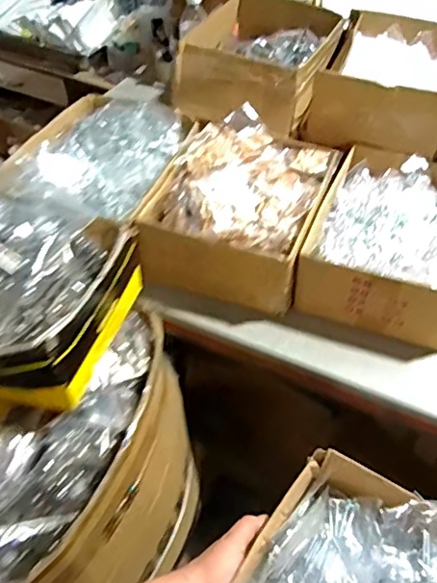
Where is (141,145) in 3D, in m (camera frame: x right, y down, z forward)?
(-0.128, -0.247, 0.943)

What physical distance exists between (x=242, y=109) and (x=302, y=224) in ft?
0.915

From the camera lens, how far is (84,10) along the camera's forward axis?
147.8 centimetres

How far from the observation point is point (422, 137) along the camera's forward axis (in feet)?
2.959

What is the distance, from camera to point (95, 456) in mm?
653

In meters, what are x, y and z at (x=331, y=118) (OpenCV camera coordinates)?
(0.207, -0.311, 0.976)

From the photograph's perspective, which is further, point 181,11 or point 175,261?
point 181,11

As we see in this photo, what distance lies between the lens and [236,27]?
3.942 ft

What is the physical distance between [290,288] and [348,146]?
0.316 meters

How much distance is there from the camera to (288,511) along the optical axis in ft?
1.705

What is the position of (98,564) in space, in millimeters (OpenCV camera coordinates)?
(-136, 315, 642)

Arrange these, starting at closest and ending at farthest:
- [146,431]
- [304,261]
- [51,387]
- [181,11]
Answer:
[51,387], [146,431], [304,261], [181,11]

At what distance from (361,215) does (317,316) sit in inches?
7.38

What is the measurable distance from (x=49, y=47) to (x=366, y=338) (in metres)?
1.195

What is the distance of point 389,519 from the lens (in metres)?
0.486

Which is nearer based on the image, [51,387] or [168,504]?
[51,387]

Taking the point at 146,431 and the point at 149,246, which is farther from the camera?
the point at 149,246

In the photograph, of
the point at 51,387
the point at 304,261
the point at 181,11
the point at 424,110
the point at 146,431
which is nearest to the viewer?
the point at 51,387

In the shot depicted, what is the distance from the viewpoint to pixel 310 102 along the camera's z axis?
984mm

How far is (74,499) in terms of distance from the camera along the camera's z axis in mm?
616

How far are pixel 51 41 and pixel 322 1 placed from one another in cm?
73.8

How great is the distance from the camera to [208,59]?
0.988m

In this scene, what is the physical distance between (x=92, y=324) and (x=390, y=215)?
1.708 feet
